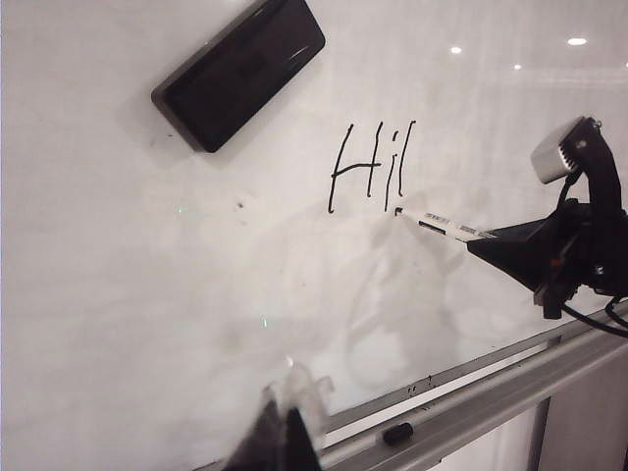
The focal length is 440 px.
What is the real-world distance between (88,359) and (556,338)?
72.2 centimetres

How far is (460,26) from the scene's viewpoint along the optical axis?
1.447 ft

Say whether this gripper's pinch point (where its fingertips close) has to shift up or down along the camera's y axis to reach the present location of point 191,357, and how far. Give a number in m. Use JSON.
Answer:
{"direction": "down", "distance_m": 0.057}

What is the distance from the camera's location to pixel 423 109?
0.439 m

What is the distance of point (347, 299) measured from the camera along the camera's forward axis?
44.1cm

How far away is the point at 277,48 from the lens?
30.4cm

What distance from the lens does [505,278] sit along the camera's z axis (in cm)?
61.3

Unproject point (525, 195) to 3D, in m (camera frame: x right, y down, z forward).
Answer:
(0.267, -0.054, 0.589)

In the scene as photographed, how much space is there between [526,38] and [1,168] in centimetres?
52.1

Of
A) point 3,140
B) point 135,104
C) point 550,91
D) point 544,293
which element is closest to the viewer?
point 3,140

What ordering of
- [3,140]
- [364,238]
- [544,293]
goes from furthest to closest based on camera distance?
[364,238]
[544,293]
[3,140]

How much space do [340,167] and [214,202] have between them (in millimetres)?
121

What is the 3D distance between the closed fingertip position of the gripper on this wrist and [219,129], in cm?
23.4

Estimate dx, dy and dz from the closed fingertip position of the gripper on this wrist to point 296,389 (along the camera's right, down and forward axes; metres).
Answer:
(-0.015, 0.108, 0.333)

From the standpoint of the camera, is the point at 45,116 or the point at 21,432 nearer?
the point at 45,116

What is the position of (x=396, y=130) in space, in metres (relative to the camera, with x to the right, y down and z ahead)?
(0.071, -0.102, 0.424)

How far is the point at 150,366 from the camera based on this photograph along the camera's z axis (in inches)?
13.10

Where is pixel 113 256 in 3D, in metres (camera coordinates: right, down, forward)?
(-0.139, 0.013, 0.298)

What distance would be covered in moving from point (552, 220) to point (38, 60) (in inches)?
14.48

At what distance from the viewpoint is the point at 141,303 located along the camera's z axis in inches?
12.51

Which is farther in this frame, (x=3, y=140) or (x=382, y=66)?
(x=382, y=66)

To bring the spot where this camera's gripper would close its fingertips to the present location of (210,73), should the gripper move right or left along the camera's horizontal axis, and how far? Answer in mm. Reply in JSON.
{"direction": "left", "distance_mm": 61}

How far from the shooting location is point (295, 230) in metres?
0.382

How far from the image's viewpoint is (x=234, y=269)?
1.164ft

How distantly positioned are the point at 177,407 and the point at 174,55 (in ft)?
0.860

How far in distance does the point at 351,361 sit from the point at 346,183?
19.0 cm

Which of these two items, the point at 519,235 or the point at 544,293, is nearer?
the point at 544,293
